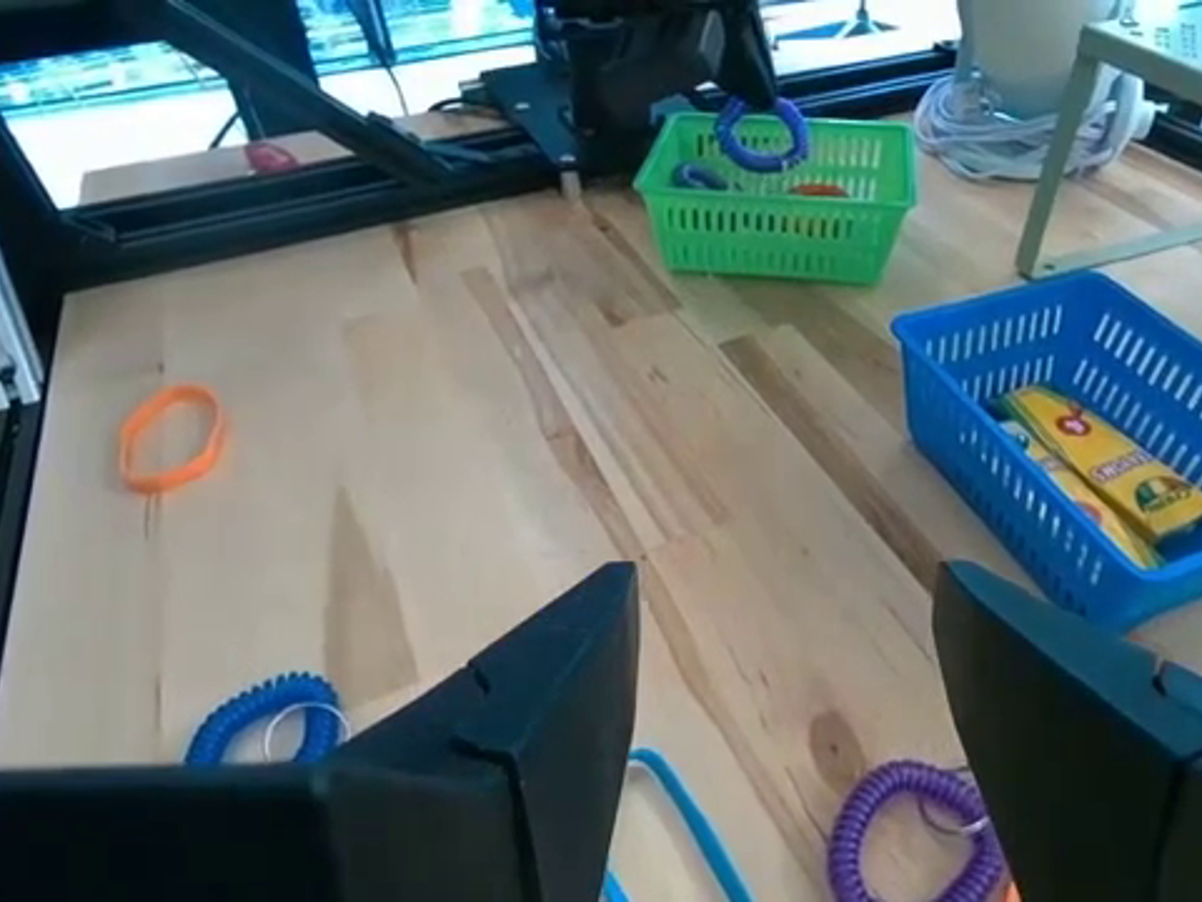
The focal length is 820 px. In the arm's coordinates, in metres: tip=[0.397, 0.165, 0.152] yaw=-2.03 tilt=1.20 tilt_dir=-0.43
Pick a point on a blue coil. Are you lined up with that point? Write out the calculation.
Blue coil: pixel (289, 690)
Where the gripper would land, going straight down: below the picture
Error right in the picture ≈ -0.169 m
Error up in the picture ≈ 0.077 m
Picture right, in the arm's axes = (cos(yaw), sin(yaw)) = (cos(-2.03), sin(-2.03)) = (-0.443, -0.896)
Picture up, in the arm's axes = (-sin(yaw), cos(yaw)) = (0.896, -0.443)
Move = error right × picture right + error up × picture up = -0.169 × (-0.443, -0.896) + 0.077 × (0.896, -0.443) = (0.144, 0.117) m
Target = tip + move = (0.397, 0.165) + (0.144, 0.117) = (0.541, 0.282) m
Distance to move = √(0.144² + 0.117²) = 0.186 m
Lined up (within 0.02 m)? 0.186 ≥ 0.02, so no
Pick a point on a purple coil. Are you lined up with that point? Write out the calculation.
Purple coil: pixel (912, 777)
Where the gripper would land, going straight down: below the picture
Error right in the picture ≈ 0.036 m
Error up in the picture ≈ 0.048 m
Picture right, in the arm's axes = (cos(yaw), sin(yaw)) = (cos(-2.03), sin(-2.03)) = (-0.443, -0.896)
Picture up, in the arm's axes = (-sin(yaw), cos(yaw)) = (0.896, -0.443)
Move = error right × picture right + error up × picture up = 0.036 × (-0.443, -0.896) + 0.048 × (0.896, -0.443) = (0.027, -0.054) m
Target = tip + move = (0.397, 0.165) + (0.027, -0.054) = (0.424, 0.111) m
Distance to move = √(0.027² + (-0.054)²) = 0.060 m
Lined up (within 0.02 m)? 0.060 ≥ 0.02, so no
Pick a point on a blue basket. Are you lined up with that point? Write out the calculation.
Blue basket: pixel (1068, 334)
Where the gripper would land, going straight down: below the picture
Error right in the picture ≈ 0.140 m
Error up in the picture ≈ 0.250 m
Picture right, in the arm's axes = (cos(yaw), sin(yaw)) = (cos(-2.03), sin(-2.03)) = (-0.443, -0.896)
Picture up, in the arm's axes = (-sin(yaw), cos(yaw)) = (0.896, -0.443)
Move = error right × picture right + error up × picture up = 0.140 × (-0.443, -0.896) + 0.250 × (0.896, -0.443) = (0.162, -0.236) m
Target = tip + move = (0.397, 0.165) + (0.162, -0.236) = (0.559, -0.071) m
Distance to move = √(0.162² + (-0.236)²) = 0.286 m
Lined up (within 0.02 m)? 0.286 ≥ 0.02, so no
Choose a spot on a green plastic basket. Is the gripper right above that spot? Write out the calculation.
Green plastic basket: pixel (749, 229)
Where the gripper would land, going straight down: below the picture
Error right in the picture ≈ -0.007 m
Error up in the picture ≈ 0.349 m
Picture right, in the arm's axes = (cos(yaw), sin(yaw)) = (cos(-2.03), sin(-2.03)) = (-0.443, -0.896)
Picture up, in the arm's axes = (-sin(yaw), cos(yaw)) = (0.896, -0.443)
Move = error right × picture right + error up × picture up = -0.007 × (-0.443, -0.896) + 0.349 × (0.896, -0.443) = (0.316, -0.148) m
Target = tip + move = (0.397, 0.165) + (0.316, -0.148) = (0.713, 0.017) m
Distance to move = √(0.316² + (-0.148)²) = 0.349 m
Lined up (within 0.02 m)? 0.349 ≥ 0.02, so no
